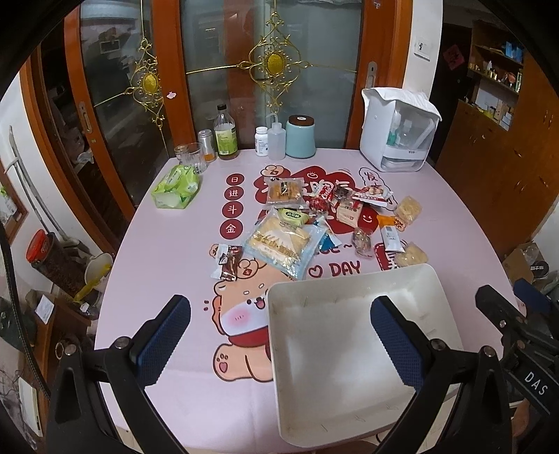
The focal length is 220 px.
- Roughly how far is pixel (349, 89) from pixel (239, 83) in the actual scene?
- Approximately 401 millimeters.
- How far away from the viewer does pixel (349, 89) sit?
- Approximately 630 millimeters.
- When you look at this picture and think about how far things are from the camera, which would you say is nearer, pixel (272, 282) or pixel (230, 372)?
- Pixel (230, 372).
- the camera and pixel (110, 288) less than 840 millimeters apart?
- Yep.
- Order pixel (387, 84) and pixel (105, 279) by distance to the camera: which is closest?
- Pixel (387, 84).
- Taking depth into account, what's the distance between pixel (105, 279) and pixel (272, 282)?
- Approximately 1235 millimeters.
